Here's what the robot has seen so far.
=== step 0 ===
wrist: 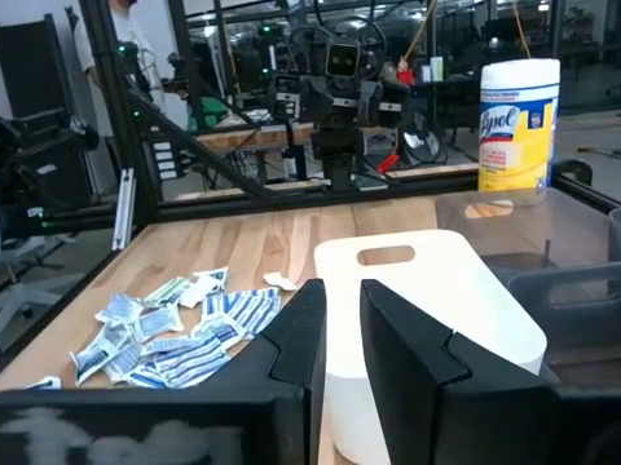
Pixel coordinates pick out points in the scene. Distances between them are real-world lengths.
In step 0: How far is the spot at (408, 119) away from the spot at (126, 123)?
47.0 cm
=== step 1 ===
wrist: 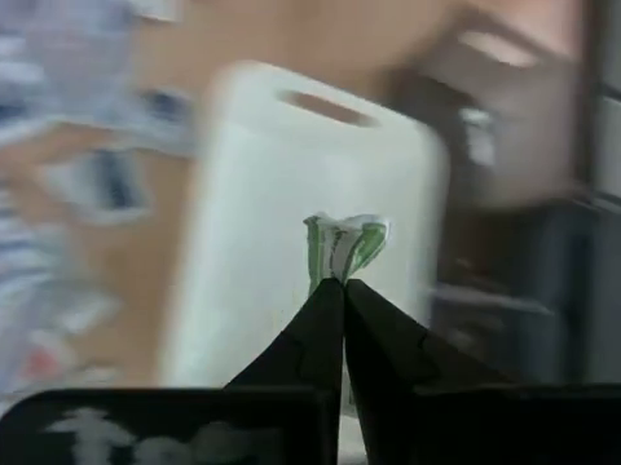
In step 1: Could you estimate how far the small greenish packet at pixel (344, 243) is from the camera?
11.5 cm
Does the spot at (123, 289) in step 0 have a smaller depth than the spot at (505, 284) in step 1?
no
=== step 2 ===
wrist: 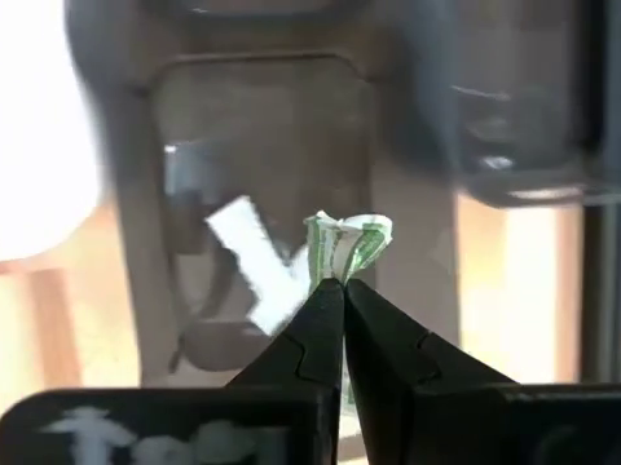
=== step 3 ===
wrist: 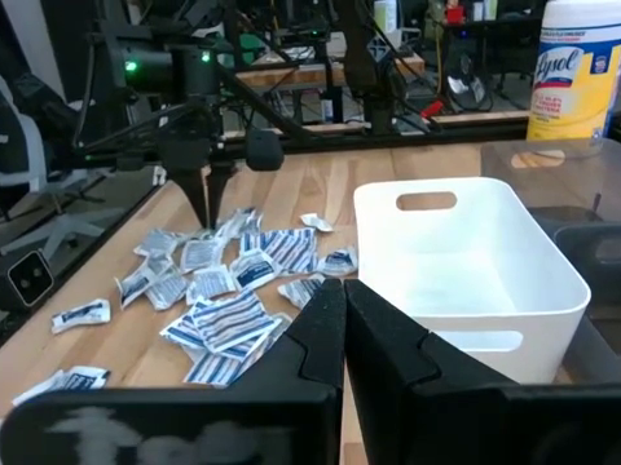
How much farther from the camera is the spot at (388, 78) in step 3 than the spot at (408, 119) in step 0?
11.4 cm
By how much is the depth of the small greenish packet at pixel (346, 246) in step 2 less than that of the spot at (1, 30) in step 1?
11.4 cm
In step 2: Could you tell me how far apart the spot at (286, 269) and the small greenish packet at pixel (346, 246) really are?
13.2 cm
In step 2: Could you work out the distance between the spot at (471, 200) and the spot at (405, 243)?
5.0 cm
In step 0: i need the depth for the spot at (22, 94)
335.3 cm
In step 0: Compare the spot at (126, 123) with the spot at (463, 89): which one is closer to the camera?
the spot at (126, 123)
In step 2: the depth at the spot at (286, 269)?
24.4 cm
